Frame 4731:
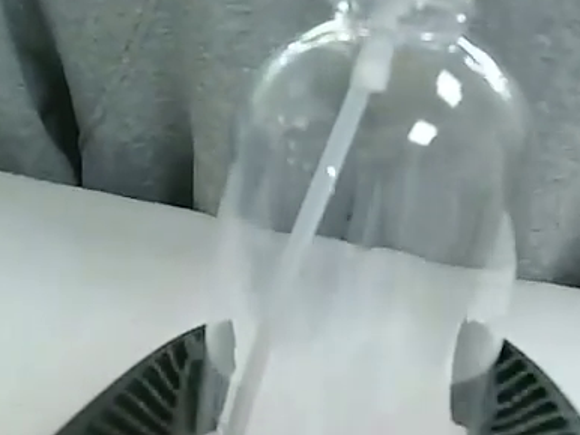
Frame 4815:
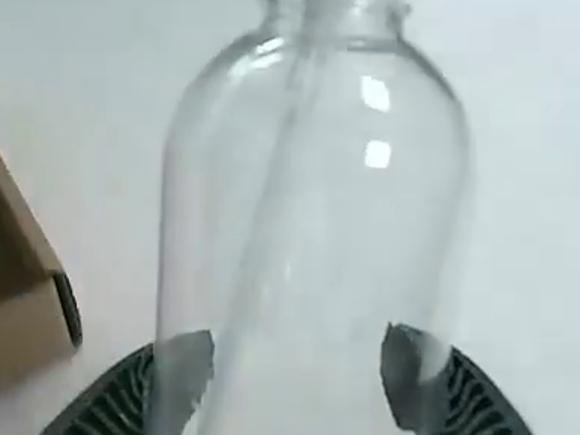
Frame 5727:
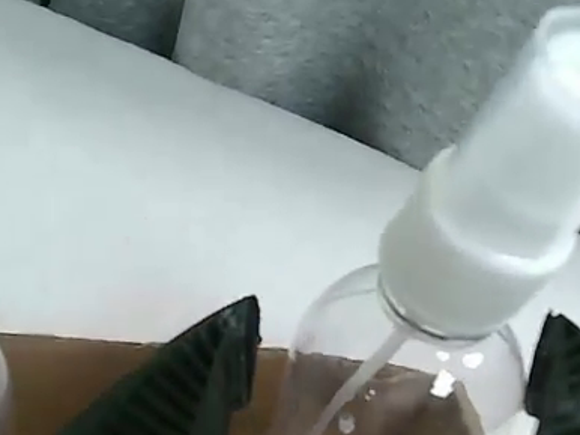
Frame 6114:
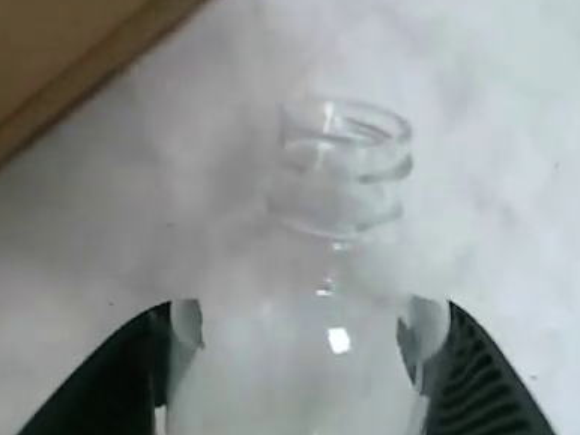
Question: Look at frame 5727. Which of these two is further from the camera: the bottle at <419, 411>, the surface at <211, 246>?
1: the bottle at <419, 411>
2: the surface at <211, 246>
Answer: 2

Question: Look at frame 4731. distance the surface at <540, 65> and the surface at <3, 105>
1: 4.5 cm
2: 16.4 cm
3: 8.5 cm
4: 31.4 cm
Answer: 4

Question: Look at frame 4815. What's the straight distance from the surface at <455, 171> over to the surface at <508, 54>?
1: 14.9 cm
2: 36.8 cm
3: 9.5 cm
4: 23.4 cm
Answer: 3

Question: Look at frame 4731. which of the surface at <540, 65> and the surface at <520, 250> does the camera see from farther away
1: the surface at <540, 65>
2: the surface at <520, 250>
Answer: 2

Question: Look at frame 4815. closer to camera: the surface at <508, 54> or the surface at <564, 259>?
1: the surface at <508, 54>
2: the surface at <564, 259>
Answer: 2

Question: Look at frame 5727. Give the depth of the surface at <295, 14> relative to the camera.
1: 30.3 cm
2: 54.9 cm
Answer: 1

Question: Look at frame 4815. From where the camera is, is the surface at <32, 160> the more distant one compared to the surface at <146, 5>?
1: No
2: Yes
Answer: 1

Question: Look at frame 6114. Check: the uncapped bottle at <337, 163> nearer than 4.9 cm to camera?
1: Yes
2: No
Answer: 2

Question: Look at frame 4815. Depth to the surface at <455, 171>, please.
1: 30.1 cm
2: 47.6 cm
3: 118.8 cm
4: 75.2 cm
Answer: 1

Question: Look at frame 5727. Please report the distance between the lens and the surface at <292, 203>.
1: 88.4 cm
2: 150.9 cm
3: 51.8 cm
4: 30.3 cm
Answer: 4

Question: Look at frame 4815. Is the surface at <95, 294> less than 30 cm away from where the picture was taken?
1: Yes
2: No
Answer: 1

